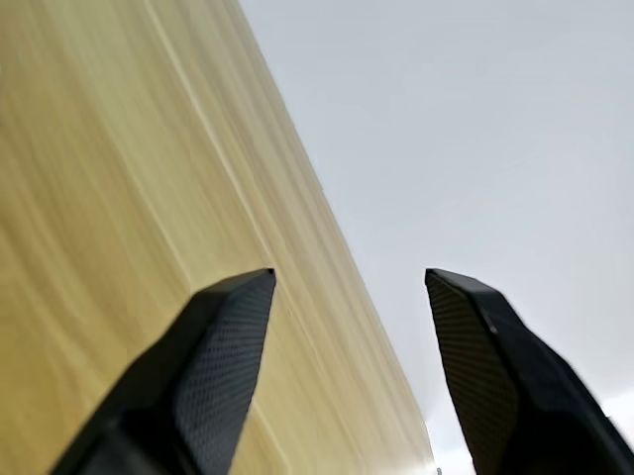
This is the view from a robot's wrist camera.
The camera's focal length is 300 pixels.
In this image, the depth of point (475,458) is roughly 6.9 centimeters.
Point (475,458) lies at a distance from point (509,328) of about 3.2 centimeters.
Looking through the camera, point (213,315) is about 6.6 centimeters away.
Looking through the camera, point (224,328) is about 6.7 centimeters away.
Straight-line distance, point (476,287) to point (213,315): 6.4 centimeters.
From the lens, point (476,287) is about 7.6 centimeters away.
